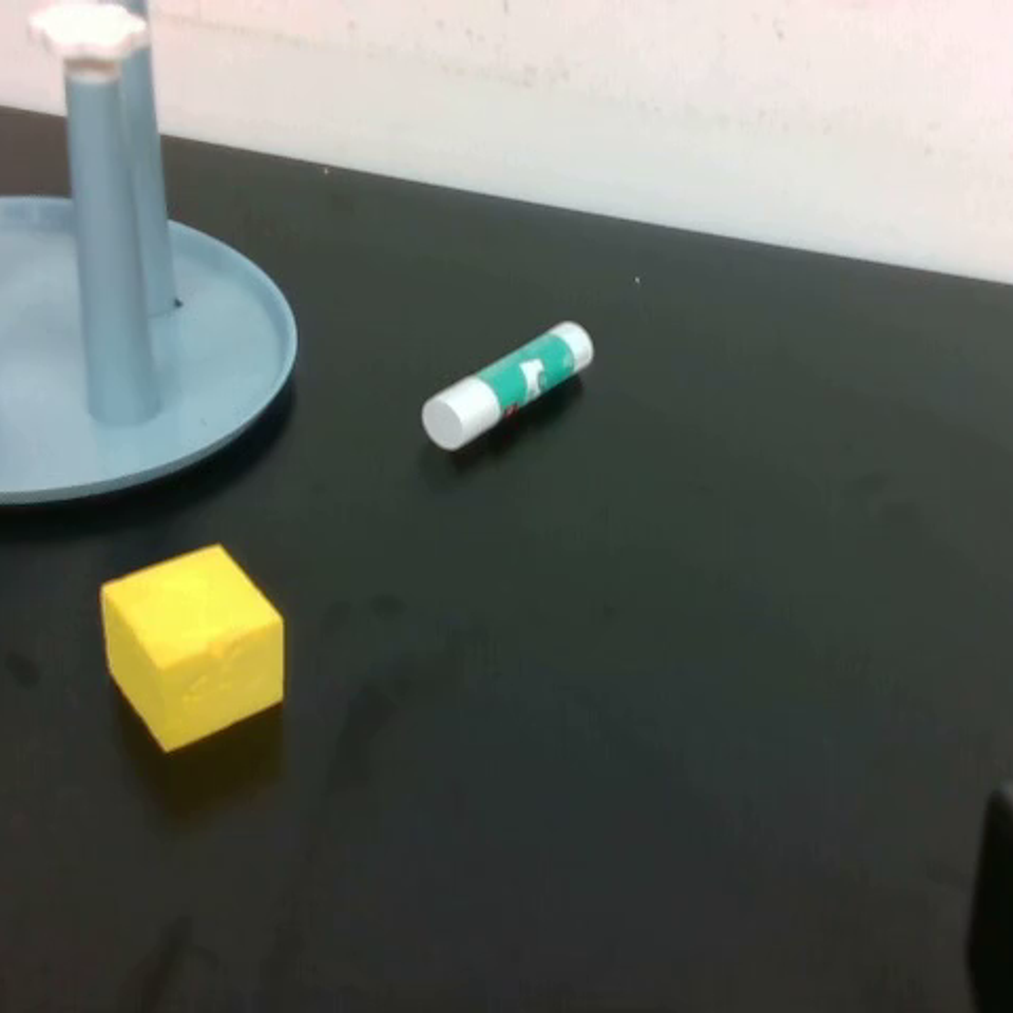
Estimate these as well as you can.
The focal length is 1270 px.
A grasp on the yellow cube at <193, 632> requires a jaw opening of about 0.049 m.
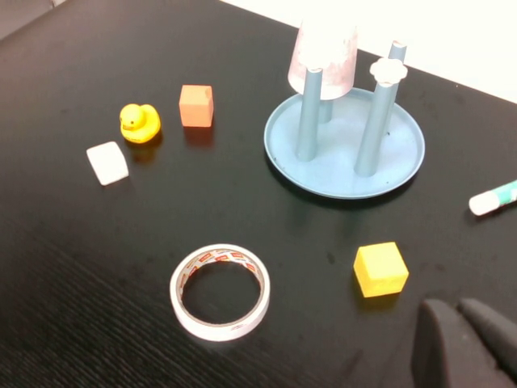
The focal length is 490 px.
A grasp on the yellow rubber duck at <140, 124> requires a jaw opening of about 0.048 m.
